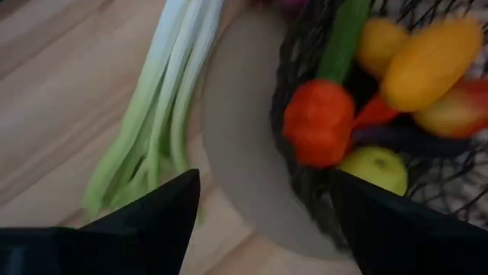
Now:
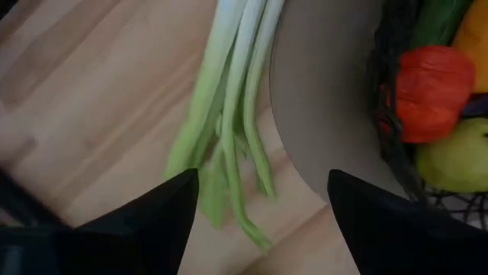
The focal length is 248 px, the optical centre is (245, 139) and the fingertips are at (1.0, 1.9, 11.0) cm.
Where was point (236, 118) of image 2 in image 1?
[163, 141]
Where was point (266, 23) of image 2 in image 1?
[194, 60]
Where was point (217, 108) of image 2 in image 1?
[147, 130]
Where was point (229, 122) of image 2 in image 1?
[155, 143]
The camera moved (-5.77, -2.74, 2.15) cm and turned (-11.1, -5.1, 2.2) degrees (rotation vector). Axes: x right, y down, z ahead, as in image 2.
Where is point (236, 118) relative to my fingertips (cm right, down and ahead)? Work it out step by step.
Same point in image 1: (163, 141)
Lens distortion: small
Without the rotation = (163, 141) rotated by (11.1, 5.1, -2.2) degrees = (185, 96)
Disparity in x = 185 − 236 = -51 px
Pixels from centre = 185 − 245 = -60 px
Depth = (focal length × move right − pixels from centre × move ahead) ÷ disparity = (248 × (-5.77) − (-60) × 2.15) ÷ (-51) = (-1430.96 − (-129)) ÷ (-51) = -1301.96 ÷ (-51) = 25.5 cm
Right of the camera = (x − centre x) × depth ÷ focal length = (236 − 245) × 25.5 ÷ 248 = -0.9 cm
Down from the camera = (y − centre y) × depth ÷ focal length = (118 − 139) × 25.5 ÷ 248 = -2.2 cm
From the fingertips = (right, down, depth) − fingertips = (-0.9, -2.2, 25.5) − (1.0, 1.9, 11.0) = (-1.9, -4.1, 14.5) cm
Is that point where the fingertips would close? no
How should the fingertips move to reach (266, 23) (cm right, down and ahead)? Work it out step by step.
Same point in image 1: (194, 60)
Lens distortion: small
Without the rotation = (194, 60) rotated by (11.1, 5.1, -2.2) degrees = (209, 6)
Disparity in x = 209 − 266 = -57 px
Pixels from centre = 209 − 245 = -36 px
Depth = (focal length × move right − pixels from centre × move ahead) ÷ disparity = (248 × (-5.77) − (-36) × 2.15) ÷ (-57) = (-1430.96 − (-77.4)) ÷ (-57) = -1353.56 ÷ (-57) = 23.7 cm
Right of the camera = (x − centre x) × depth ÷ focal length = (266 − 245) × 23.7 ÷ 248 = 2.0 cm
Down from the camera = (y − centre y) × depth ÷ focal length = (23 − 139) × 23.7 ÷ 248 = -11.1 cm
From the fingertips = (right, down, depth) − fingertips = (2.0, -11.1, 23.7) − (1.0, 1.9, 11.0) = (1.0, -13.0, 12.7) cm
Is that point where the fingertips would close? no
